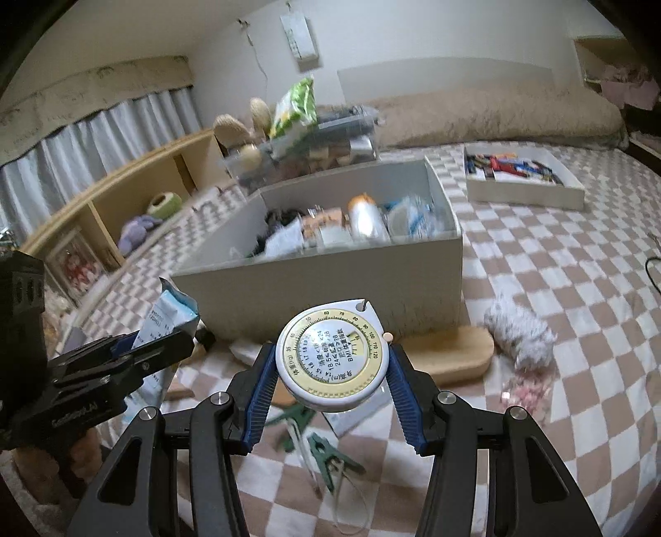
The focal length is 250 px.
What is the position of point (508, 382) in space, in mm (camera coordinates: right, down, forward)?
(149, 83, 167)

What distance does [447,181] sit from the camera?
525mm

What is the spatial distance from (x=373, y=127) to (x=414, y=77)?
824 mm

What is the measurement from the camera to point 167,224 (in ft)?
2.620

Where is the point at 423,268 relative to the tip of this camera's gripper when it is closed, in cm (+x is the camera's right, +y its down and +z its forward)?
(6.5, -4.8, 4.8)

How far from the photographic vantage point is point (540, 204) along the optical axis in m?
0.350

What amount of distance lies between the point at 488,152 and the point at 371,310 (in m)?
0.733

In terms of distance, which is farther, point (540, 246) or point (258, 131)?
point (258, 131)

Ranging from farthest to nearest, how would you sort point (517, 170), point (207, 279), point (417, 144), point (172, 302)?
point (417, 144)
point (517, 170)
point (207, 279)
point (172, 302)

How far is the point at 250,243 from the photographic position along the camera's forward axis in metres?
0.416

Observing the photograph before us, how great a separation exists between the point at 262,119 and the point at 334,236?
1.384 feet

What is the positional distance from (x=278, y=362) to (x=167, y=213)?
1.031 m

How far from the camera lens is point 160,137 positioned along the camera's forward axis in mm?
939

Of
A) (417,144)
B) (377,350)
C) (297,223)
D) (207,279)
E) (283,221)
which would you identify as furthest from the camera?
(417,144)

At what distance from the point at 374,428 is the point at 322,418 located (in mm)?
47

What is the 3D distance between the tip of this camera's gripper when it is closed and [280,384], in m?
0.125

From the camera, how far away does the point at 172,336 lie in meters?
0.132

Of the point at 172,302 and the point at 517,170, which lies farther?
the point at 517,170

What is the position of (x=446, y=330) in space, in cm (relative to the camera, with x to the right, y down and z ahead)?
(10.2, 4.2, 21.1)

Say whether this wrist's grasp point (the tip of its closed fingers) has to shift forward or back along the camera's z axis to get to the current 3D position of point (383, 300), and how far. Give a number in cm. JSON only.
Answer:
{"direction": "forward", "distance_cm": 7.6}

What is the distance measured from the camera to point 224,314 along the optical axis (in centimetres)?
27.4

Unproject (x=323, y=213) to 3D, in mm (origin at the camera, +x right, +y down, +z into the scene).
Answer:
(-13, -98, 344)

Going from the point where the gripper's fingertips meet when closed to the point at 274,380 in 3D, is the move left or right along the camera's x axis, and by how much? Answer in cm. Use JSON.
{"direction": "left", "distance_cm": 2.7}

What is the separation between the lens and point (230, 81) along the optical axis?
1.020 meters

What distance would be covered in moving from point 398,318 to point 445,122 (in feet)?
2.905

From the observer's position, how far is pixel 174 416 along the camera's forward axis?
0.069 metres

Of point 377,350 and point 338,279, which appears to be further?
point 338,279
